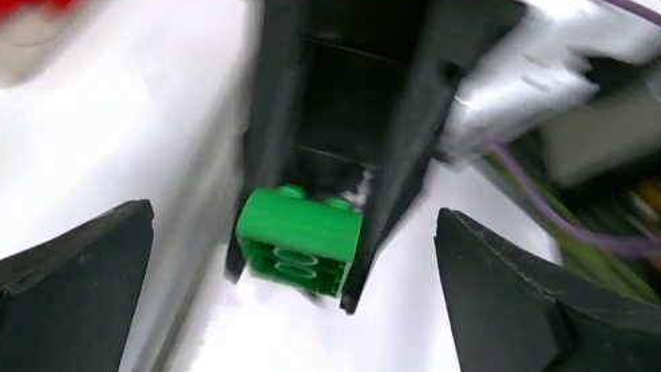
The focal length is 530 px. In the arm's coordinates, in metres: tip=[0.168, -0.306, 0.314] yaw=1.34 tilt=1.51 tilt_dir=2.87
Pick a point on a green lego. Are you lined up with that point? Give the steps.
Green lego: at (300, 241)
Where the gripper would land, going straight down: (278, 225)
Offset right in the image ≈ 0.005 m
Offset up in the image ≈ -0.005 m
Image right, in the arm's axes = (cos(yaw), sin(yaw)) = (cos(1.34), sin(1.34)) = (0.229, 0.973)
Image up, in the arm's axes = (-sin(yaw), cos(yaw)) = (-0.973, 0.229)
Move = offset right × image right + offset up × image up = 0.005 × (0.229, 0.973) + (-0.005) × (-0.973, 0.229) = (0.006, 0.004) m
Goal = tip + move = (0.168, -0.306) + (0.006, 0.004) = (0.174, -0.302) m
Length of the move = √(0.006² + 0.004²) = 0.007 m
Lined up (within 0.02 m)? 0.007 < 0.02, so yes
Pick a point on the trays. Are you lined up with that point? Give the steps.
Trays: at (4, 34)
Where the gripper would land, going straight down: (278, 225)
Offset right in the image ≈ -0.096 m
Offset up in the image ≈ 0.267 m
Image right, in the arm's axes = (cos(yaw), sin(yaw)) = (cos(1.34), sin(1.34)) = (0.229, 0.973)
Image up, in the arm's axes = (-sin(yaw), cos(yaw)) = (-0.973, 0.229)
Move = offset right × image right + offset up × image up = -0.096 × (0.229, 0.973) + 0.267 × (-0.973, 0.229) = (-0.282, -0.032) m
Goal = tip + move = (0.168, -0.306) + (-0.282, -0.032) = (-0.114, -0.338) m
Length of the move = √((-0.282)² + (-0.032)²) = 0.284 m
Lined up (within 0.02 m)? 0.284 ≥ 0.02, so no
